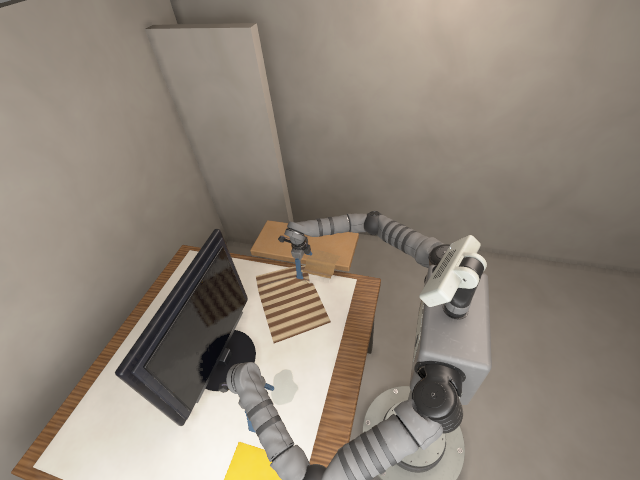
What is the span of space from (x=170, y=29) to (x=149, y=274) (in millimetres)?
1445

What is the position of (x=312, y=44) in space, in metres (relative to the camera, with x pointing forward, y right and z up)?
(2.010, -0.044, 1.156)

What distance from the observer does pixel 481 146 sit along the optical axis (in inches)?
85.21

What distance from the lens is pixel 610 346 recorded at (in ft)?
7.067

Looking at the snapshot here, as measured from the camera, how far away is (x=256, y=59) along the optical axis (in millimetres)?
1840

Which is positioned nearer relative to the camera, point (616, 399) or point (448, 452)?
point (448, 452)

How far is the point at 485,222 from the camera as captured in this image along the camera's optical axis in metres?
2.570

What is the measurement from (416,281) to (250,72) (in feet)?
6.036

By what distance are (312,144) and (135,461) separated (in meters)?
2.065

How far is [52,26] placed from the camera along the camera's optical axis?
1.441 meters

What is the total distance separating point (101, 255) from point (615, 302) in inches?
129.75

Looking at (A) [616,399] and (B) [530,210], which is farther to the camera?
(B) [530,210]

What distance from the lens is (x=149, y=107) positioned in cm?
200.6

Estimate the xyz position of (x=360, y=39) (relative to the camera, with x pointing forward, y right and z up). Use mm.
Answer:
(1921, 229, 1133)

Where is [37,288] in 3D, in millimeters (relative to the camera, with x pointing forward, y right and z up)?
(1537, -1277, -219)

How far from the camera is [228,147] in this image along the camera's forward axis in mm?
2329

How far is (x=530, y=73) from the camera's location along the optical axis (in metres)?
1.811

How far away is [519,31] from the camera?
5.569 feet

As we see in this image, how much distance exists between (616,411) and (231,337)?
215.2cm

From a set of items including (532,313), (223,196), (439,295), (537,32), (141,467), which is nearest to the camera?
(439,295)

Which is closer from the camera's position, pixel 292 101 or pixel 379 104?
pixel 379 104

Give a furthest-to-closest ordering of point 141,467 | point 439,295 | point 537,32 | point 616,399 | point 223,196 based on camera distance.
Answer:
1. point 223,196
2. point 616,399
3. point 537,32
4. point 141,467
5. point 439,295

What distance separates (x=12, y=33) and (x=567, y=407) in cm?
318.8
